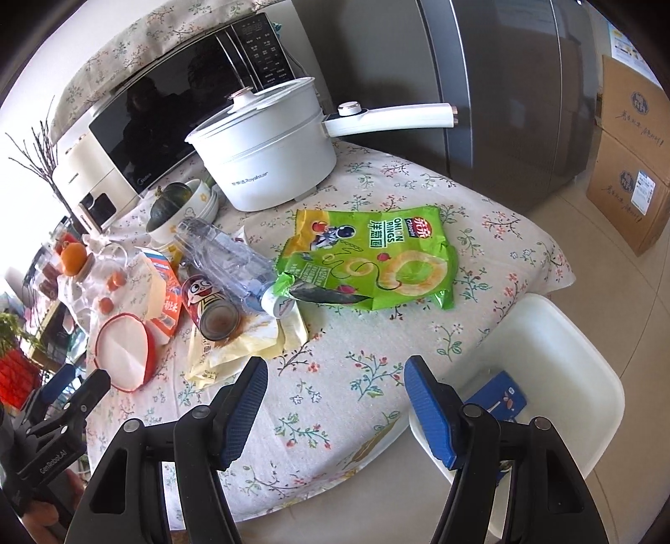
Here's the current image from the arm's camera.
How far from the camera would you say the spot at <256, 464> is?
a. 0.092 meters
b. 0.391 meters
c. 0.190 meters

c

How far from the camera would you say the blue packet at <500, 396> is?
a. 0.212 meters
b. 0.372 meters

b

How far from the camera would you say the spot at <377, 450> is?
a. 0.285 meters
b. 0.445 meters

a

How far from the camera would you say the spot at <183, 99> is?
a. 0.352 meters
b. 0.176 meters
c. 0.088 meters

a

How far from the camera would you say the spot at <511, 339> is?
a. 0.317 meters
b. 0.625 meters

a

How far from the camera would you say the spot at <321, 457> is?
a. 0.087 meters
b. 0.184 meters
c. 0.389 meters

b

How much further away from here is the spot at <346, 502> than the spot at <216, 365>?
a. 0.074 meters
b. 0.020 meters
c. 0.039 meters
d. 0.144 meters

d

